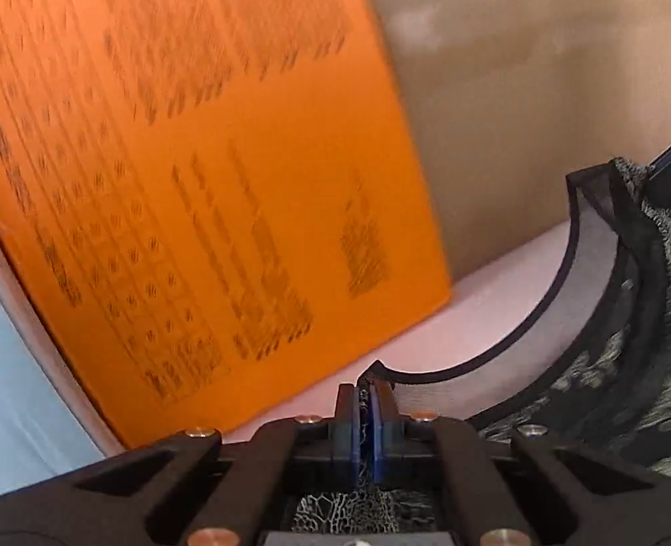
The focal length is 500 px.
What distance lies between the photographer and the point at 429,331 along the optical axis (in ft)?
0.883

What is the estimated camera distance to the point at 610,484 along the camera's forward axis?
2.81 inches

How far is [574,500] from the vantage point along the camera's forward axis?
64 mm

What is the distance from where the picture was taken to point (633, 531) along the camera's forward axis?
5.4 cm

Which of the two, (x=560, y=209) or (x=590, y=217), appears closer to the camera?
(x=590, y=217)

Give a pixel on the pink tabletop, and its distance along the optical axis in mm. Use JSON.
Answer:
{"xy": [497, 303], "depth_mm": 273}

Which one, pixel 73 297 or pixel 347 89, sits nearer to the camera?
pixel 73 297

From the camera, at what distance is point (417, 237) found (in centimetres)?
25.5

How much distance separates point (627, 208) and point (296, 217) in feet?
0.517

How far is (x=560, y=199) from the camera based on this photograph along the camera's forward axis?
0.994ft

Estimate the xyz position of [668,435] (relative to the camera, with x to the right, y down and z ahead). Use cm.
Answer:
(12.7, 6.2, 15.2)

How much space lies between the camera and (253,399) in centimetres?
23.7

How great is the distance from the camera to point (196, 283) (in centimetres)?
21.1

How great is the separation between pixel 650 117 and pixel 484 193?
0.572ft

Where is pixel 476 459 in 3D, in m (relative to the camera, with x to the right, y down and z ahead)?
(0.025, 0.033, 0.083)

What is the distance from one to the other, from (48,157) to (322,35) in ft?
0.419

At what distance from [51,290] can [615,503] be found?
204mm

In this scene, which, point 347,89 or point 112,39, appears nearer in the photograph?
point 112,39
